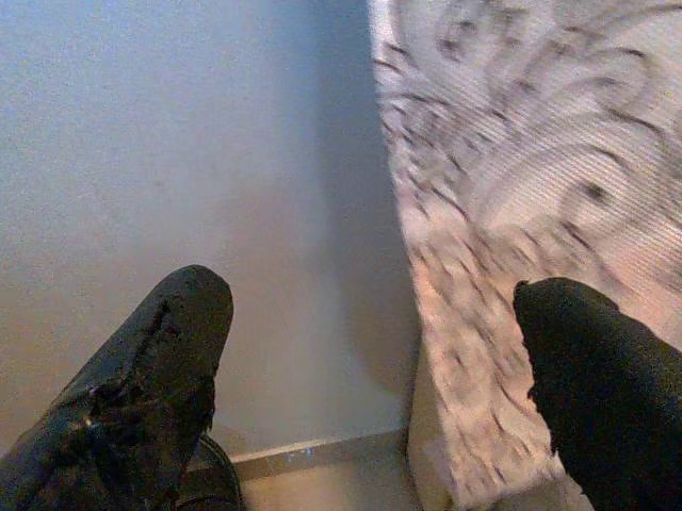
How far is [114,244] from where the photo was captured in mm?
402

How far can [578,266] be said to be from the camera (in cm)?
16.7

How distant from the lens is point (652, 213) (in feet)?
0.500

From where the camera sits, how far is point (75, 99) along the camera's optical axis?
1.008ft

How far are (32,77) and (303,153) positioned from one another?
19.1cm

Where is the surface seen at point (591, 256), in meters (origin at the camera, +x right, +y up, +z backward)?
(0.095, -0.001, -0.163)

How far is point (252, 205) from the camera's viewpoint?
39.3cm

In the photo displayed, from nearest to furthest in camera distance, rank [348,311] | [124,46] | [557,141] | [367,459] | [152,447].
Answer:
[152,447]
[557,141]
[124,46]
[348,311]
[367,459]

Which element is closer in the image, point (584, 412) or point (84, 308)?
point (584, 412)

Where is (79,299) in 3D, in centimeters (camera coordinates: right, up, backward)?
(-26.3, -4.7, -44.2)

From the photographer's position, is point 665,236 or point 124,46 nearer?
point 665,236

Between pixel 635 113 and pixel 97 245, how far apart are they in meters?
0.412

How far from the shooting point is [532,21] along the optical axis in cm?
14.0

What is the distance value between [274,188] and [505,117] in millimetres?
256

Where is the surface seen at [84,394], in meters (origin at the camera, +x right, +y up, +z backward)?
(-0.035, -0.019, -0.060)

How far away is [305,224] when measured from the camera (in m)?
0.415

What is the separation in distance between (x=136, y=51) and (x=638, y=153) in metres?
0.294

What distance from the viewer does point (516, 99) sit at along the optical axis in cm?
15.1

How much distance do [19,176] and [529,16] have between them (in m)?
0.371

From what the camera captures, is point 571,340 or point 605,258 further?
point 605,258

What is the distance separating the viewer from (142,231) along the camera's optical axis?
0.397 m

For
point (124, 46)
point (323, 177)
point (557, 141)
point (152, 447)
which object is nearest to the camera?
point (152, 447)

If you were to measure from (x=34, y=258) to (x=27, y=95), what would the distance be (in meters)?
0.163
